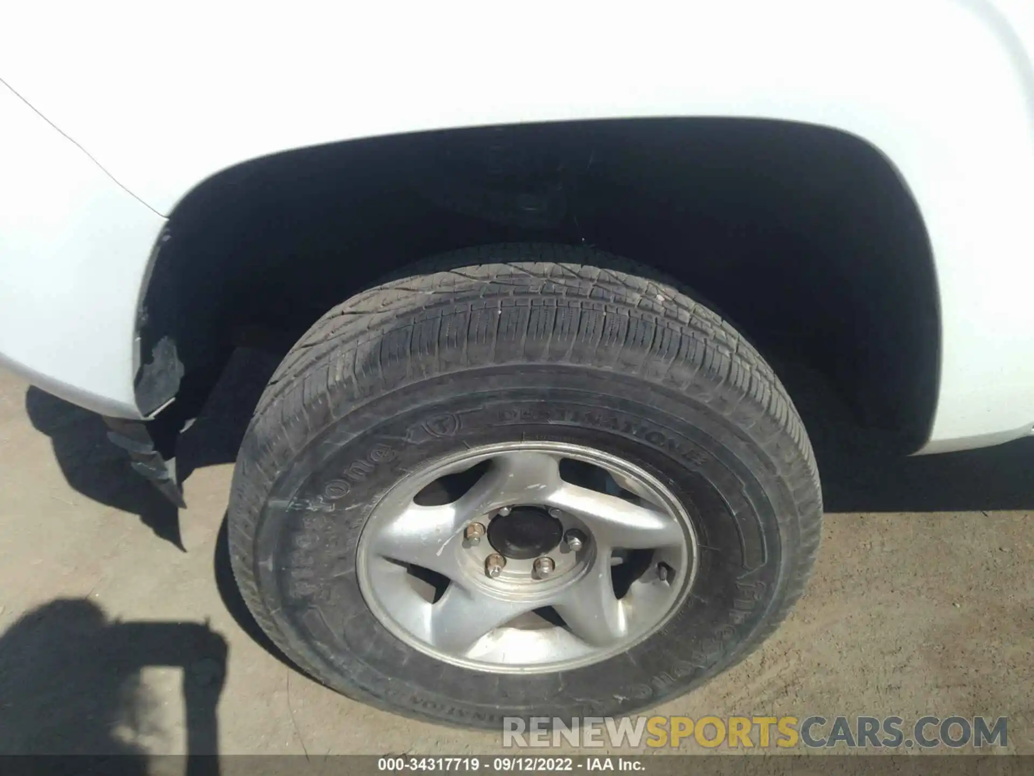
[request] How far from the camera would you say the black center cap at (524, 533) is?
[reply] 140 cm.
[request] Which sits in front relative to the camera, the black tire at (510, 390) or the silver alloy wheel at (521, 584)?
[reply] The closer one is the black tire.
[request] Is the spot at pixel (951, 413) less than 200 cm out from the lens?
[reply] Yes.
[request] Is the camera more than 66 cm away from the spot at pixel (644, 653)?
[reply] Yes.
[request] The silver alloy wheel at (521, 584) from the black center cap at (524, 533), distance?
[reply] They're about 9 cm apart.
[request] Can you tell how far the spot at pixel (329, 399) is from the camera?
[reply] Looks like 120 cm.
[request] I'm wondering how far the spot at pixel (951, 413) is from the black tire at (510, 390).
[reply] Close to 53 cm.
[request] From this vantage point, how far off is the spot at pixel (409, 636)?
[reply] The depth is 140 cm.
